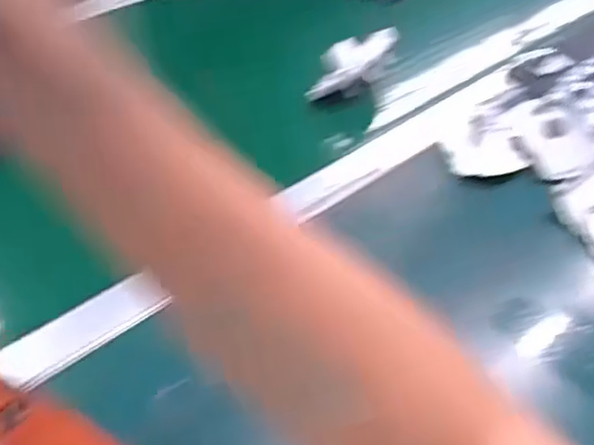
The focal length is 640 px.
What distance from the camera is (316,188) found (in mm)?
620

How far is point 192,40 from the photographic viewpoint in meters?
0.801

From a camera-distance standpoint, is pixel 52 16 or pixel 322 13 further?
pixel 322 13

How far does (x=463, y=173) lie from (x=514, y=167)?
0.050 m

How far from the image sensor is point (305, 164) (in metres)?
0.824

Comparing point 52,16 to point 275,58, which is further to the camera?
point 275,58

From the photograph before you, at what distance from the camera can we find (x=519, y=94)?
0.704 m

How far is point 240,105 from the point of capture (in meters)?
0.818

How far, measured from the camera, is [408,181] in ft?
1.992

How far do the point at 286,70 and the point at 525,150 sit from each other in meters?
0.340

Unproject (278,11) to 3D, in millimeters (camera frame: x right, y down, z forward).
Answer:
(-24, -274, 824)

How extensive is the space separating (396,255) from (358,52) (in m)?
0.231

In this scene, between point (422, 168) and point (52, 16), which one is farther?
point (422, 168)

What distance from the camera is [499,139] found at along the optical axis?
0.633 metres

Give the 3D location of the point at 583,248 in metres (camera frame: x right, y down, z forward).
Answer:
(0.251, 0.023, 0.549)

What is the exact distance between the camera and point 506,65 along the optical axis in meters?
0.747

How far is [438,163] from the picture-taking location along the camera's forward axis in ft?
2.012

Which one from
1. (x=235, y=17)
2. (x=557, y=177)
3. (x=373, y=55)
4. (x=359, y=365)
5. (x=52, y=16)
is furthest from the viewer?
(x=235, y=17)

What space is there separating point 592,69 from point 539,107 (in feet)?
0.391

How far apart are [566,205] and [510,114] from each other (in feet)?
0.439

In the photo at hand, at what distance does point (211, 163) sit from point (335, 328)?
0.077 m

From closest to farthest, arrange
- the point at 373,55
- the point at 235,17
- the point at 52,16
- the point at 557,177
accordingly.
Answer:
1. the point at 52,16
2. the point at 557,177
3. the point at 373,55
4. the point at 235,17

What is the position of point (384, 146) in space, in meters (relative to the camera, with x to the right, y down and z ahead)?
(0.090, -0.079, 0.652)
